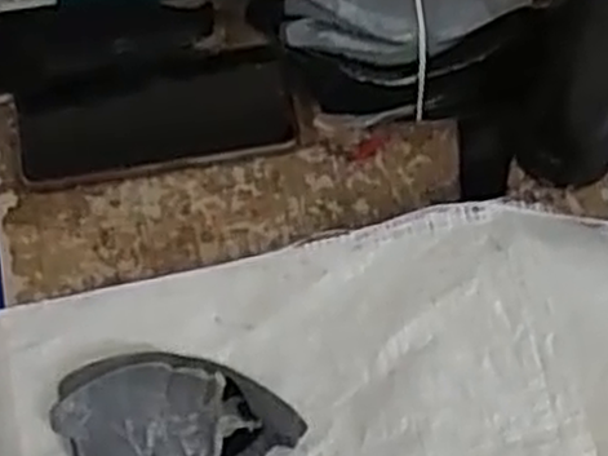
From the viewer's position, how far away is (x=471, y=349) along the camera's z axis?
546 mm

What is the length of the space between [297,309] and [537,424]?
0.146 meters

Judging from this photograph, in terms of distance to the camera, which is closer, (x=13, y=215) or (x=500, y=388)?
(x=500, y=388)

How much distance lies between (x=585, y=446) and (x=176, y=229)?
263mm

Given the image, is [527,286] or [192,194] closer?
[527,286]

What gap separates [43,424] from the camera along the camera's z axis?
0.546 metres

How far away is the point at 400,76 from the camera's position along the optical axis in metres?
0.567

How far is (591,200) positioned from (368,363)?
0.174m

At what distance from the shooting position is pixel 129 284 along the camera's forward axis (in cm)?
57.9

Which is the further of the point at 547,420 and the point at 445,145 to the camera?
the point at 445,145

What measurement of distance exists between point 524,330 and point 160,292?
0.667 feet

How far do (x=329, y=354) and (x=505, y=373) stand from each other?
97mm

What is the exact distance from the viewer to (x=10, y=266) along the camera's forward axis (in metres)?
0.592

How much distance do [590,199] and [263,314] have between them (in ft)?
0.687

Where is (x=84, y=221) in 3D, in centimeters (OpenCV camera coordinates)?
(-12.7, -0.4, 60.3)

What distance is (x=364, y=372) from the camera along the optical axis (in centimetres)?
55.1

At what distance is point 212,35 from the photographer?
65.3cm

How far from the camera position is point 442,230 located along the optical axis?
56.6cm

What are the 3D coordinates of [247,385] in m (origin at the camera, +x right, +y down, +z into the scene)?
(-0.031, 0.085, 0.550)

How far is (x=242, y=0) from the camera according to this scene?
26.75 inches

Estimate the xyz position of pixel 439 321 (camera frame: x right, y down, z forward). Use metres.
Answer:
(0.074, 0.051, 0.551)
